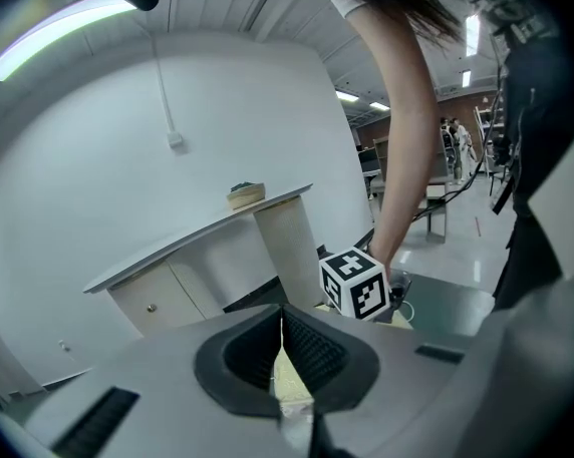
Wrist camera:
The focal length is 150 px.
Operator: Does the spot at (164, 286) or the spot at (254, 91) sit farther from the camera?
Robot: spot at (254, 91)
Operator: Straight-line distance, the spot at (184, 120) to the spot at (208, 243) (centimeters)?
Robot: 89.2
Operator: Determine the distance from the spot at (275, 120) to the spot at (184, 198). In centimeters, please.
Robot: 98.6
Operator: How far does the camera sit from the spot at (184, 120) (centimeters)?
Robot: 77.9
Operator: Estimate depth: the spot at (184, 198). In centimeters, please.
Robot: 86.6
Operator: How far is the spot at (256, 272) beyond the spot at (208, 243) as seen from the camera (centimeters)?
Robot: 21.9
Operator: Depth reading at the spot at (275, 120) (centimeters)?
Robot: 113.9
Operator: Distance, the spot at (256, 272) to the spot at (254, 91) (centimeters)?
Robot: 154.3
